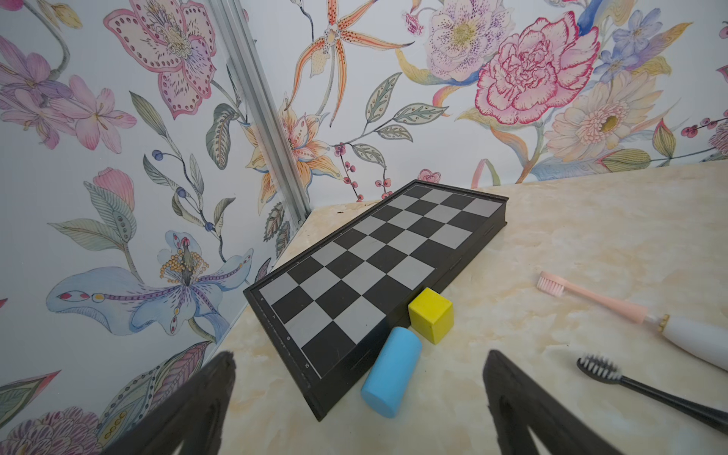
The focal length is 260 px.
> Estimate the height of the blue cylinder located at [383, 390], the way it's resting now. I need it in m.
It stands 0.029 m high.
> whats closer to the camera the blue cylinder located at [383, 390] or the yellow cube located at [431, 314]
The nearer one is the blue cylinder.
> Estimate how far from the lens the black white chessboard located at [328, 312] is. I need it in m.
That's 0.243 m.
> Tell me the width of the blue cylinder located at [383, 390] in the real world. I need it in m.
Roughly 0.029 m.
